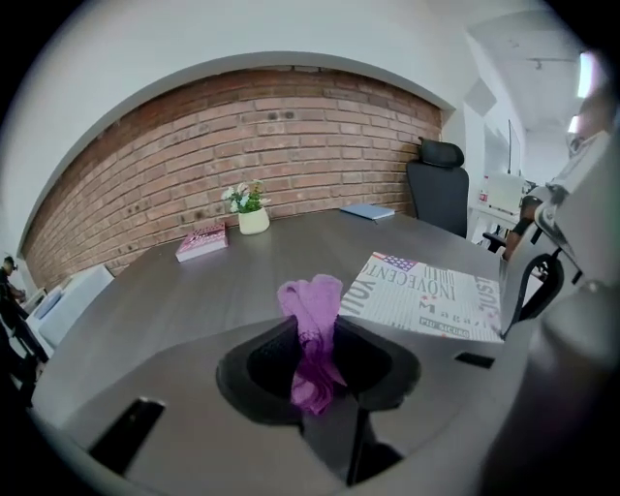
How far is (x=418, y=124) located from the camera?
63.1cm

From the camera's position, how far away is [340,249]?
350 mm

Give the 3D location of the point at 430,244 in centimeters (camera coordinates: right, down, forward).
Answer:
(31.2, -0.1, 32.9)

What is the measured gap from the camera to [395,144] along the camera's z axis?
0.66 meters

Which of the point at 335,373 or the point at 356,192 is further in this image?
the point at 356,192

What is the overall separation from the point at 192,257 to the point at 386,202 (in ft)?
3.07

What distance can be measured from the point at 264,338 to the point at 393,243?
1.222 ft

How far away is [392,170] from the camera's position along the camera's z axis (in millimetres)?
717

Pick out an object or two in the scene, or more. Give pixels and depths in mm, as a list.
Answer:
- bunched purple cloth (312, 301): 97 mm

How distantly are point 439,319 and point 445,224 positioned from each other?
2.931 ft

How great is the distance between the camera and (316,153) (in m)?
0.59

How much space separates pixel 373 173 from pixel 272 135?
524mm

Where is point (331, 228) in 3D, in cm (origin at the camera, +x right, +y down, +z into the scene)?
(6.2, -5.7, 48.1)

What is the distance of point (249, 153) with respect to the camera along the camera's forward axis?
1.689 feet

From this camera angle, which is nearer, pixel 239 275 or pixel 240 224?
pixel 239 275

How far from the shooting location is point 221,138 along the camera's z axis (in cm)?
45.5

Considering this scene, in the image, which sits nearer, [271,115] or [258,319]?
[258,319]

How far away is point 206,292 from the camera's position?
0.24m
